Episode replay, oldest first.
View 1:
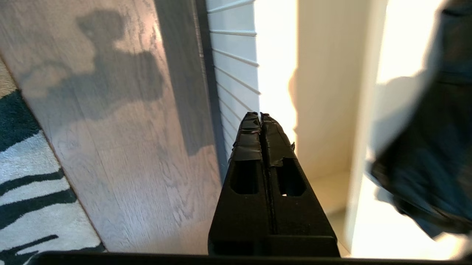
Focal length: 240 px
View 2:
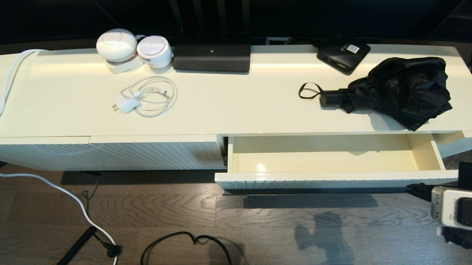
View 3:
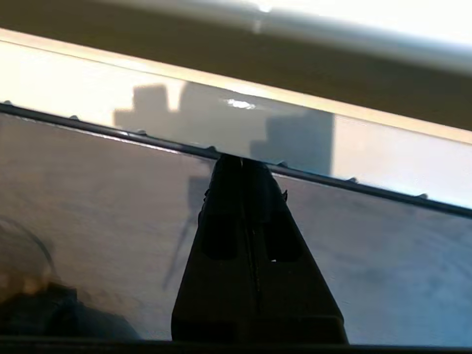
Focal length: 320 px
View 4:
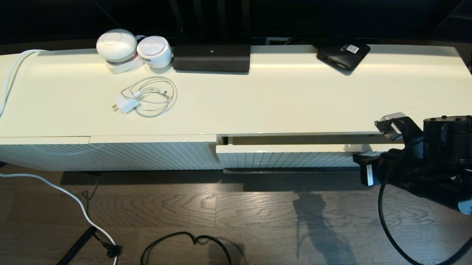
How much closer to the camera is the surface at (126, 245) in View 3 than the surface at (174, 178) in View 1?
11.5 centimeters
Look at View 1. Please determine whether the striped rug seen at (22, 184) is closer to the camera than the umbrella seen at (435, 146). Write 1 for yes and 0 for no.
0
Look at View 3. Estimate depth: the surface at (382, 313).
57.0 centimeters
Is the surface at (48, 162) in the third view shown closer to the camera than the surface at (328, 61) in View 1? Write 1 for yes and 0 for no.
0
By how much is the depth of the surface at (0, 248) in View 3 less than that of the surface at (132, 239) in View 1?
15.8 centimeters
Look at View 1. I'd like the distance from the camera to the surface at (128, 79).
52.9 centimeters
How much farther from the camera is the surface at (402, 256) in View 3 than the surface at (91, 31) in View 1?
7.7 centimeters
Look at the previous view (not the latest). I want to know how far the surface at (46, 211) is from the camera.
52.7 centimeters
